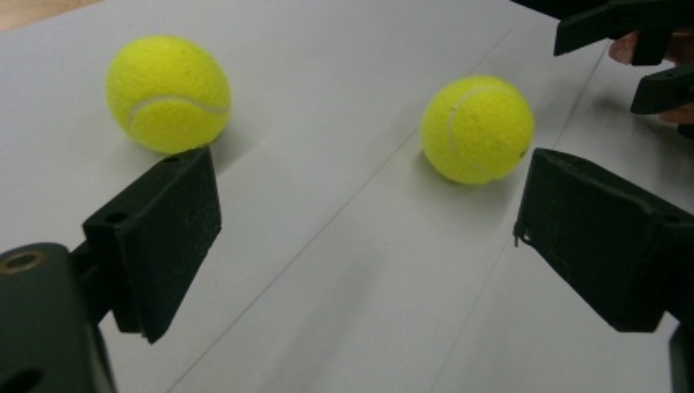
How far away does pixel (516, 336) sit from the point where this was shot?
Options: 183 mm | 373 mm
183 mm
how far pixel (666, 321) from pixel (629, 208)
Options: 126 mm | 200 mm
200 mm
Which of the two, pixel (666, 321) or pixel (308, 369), is further from the camera?
Options: pixel (308, 369) | pixel (666, 321)
pixel (666, 321)
Figure out whether pixel (647, 158) or pixel (601, 185) is nearer the camera.
Options: pixel (647, 158) | pixel (601, 185)
pixel (601, 185)
For pixel (357, 102) and pixel (629, 208), which is farther from the camera?
Options: pixel (629, 208) | pixel (357, 102)
pixel (357, 102)
